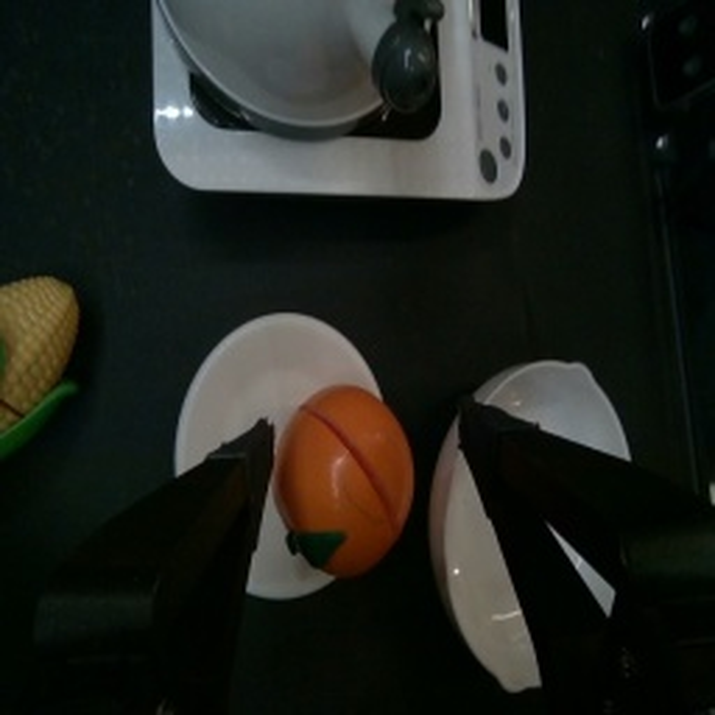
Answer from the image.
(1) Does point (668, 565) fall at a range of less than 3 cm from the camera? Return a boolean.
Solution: False
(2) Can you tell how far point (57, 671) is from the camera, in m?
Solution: Around 0.068 m.
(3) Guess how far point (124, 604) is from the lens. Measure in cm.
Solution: Around 6.9 cm.
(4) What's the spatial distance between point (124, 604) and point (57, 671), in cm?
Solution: Around 1.3 cm.
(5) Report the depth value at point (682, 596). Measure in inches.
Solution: Around 2.8 in.
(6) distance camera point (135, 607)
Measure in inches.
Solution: Around 2.7 in.
